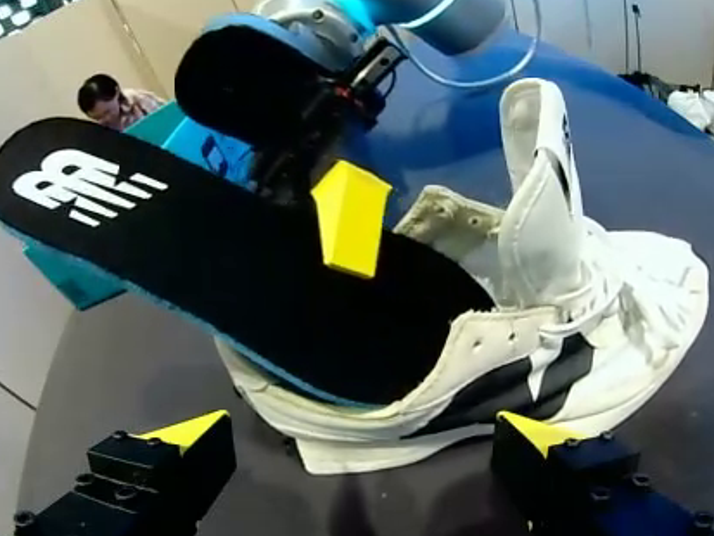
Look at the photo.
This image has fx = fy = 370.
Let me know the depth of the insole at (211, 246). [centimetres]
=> 11.2 centimetres
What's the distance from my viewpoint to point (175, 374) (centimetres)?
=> 30.0 centimetres
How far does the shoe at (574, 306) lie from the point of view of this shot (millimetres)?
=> 128 millimetres
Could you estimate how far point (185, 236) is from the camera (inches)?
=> 4.3 inches
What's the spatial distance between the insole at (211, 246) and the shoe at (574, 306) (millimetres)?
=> 137 millimetres
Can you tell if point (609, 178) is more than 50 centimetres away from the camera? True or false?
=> False
